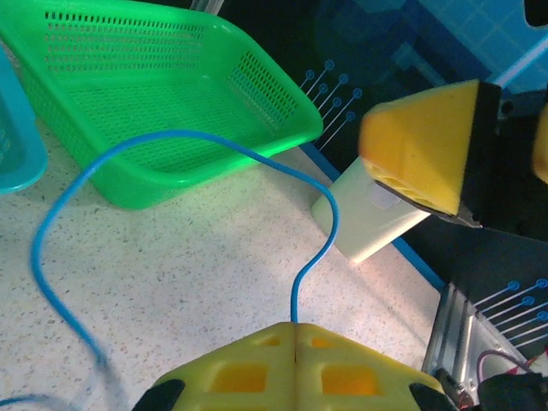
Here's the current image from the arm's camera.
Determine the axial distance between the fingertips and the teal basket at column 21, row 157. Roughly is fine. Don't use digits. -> six inches
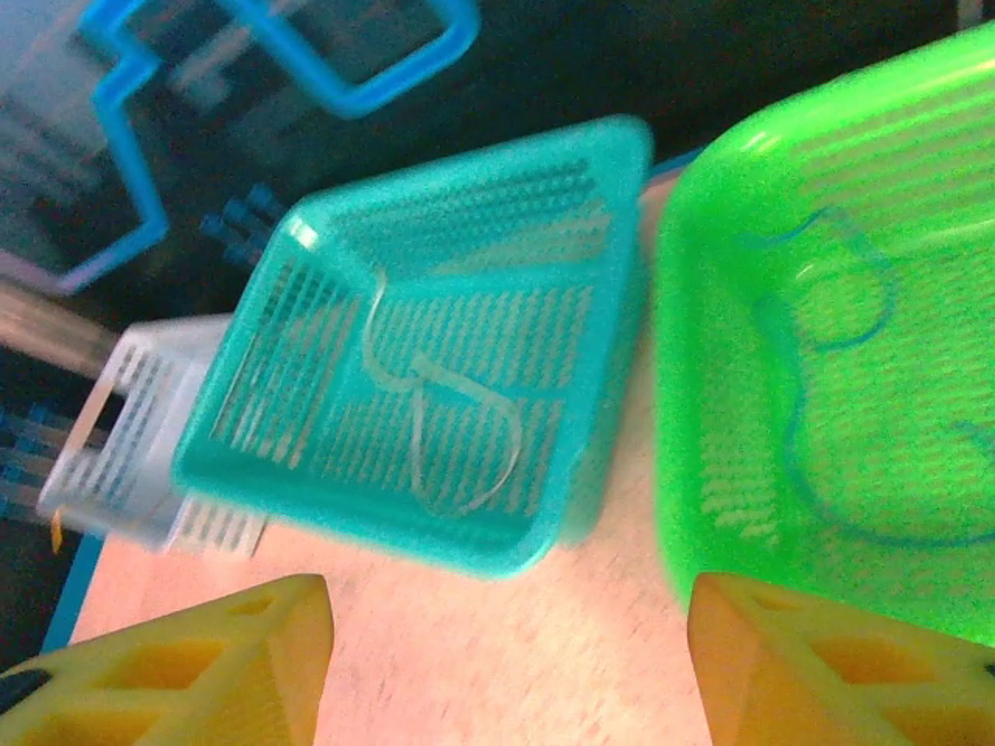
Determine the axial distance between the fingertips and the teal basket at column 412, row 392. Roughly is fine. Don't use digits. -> fifteen inches
